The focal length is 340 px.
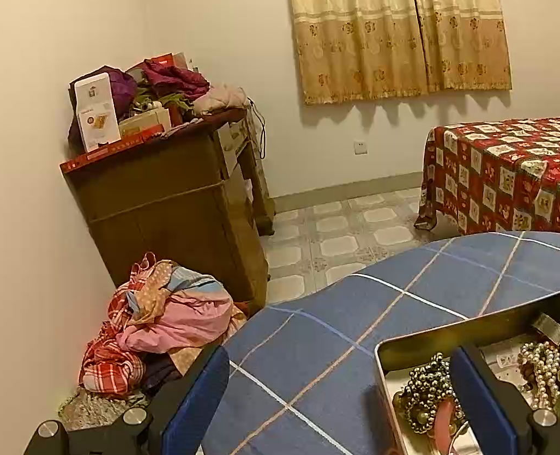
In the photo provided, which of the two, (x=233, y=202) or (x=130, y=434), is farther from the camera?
(x=233, y=202)

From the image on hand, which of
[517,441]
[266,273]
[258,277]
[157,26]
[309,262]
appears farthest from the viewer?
[157,26]

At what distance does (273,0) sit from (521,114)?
78.75 inches

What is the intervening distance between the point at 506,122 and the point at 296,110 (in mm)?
1325

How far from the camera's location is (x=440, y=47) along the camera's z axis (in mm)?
1786

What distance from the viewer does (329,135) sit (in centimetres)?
220.9

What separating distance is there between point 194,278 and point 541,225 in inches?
43.33

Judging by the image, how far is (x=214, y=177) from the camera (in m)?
1.100

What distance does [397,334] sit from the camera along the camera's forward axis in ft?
0.990

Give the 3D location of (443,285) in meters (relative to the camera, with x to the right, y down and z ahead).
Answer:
(0.185, 0.065, 0.346)

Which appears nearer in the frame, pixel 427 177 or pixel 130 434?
pixel 130 434

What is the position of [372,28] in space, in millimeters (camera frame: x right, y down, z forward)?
(527, -1297, 1824)

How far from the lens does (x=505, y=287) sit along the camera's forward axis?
1.032ft

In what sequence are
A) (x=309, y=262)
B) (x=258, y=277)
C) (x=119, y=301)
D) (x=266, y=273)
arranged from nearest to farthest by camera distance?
(x=119, y=301) → (x=258, y=277) → (x=266, y=273) → (x=309, y=262)

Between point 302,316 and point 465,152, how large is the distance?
100.2cm

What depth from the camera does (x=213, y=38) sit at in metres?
1.932

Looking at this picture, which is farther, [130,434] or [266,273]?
[266,273]

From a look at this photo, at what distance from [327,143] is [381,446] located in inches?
85.57

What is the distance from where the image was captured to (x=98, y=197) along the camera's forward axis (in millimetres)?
1128

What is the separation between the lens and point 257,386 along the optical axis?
0.283 meters

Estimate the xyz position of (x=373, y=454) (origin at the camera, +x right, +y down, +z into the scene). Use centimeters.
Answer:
(6.2, 16.5, 19.6)

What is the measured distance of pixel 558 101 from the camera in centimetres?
189.9

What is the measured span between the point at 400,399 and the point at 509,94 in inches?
103.82
